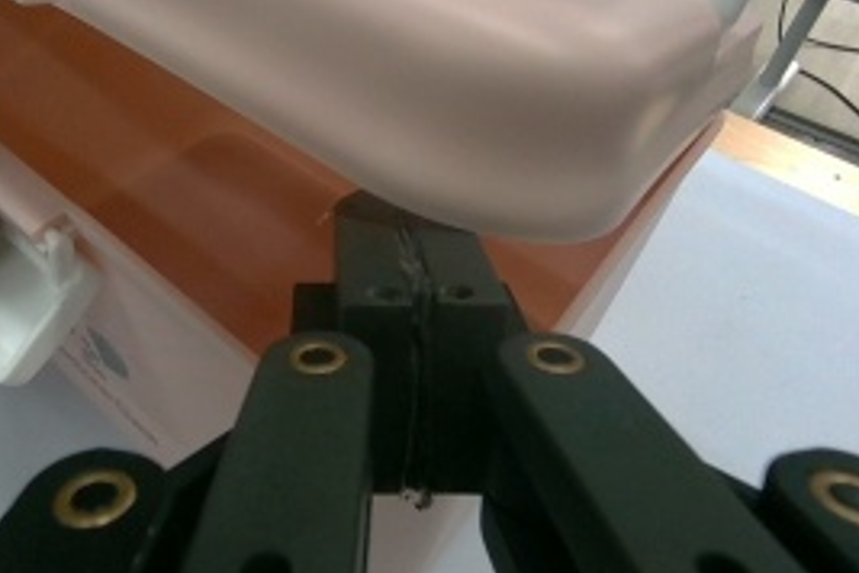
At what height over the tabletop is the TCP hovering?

15 centimeters

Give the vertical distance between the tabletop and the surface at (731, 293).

0 centimeters

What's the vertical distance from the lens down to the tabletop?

23 centimeters

